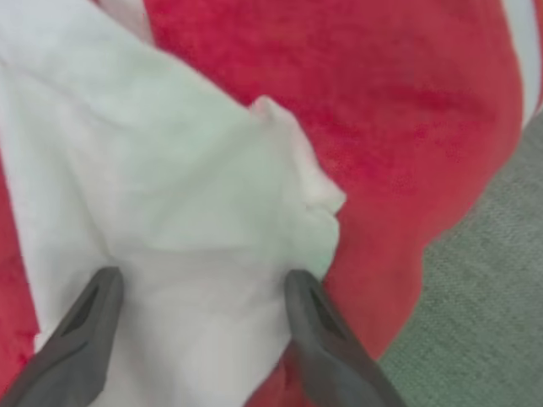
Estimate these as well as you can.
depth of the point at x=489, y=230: 11.8 centimetres
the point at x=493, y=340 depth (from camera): 11.5 centimetres
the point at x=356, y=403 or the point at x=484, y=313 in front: the point at x=356, y=403
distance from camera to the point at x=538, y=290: 11.7 centimetres
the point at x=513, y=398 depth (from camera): 11.3 centimetres
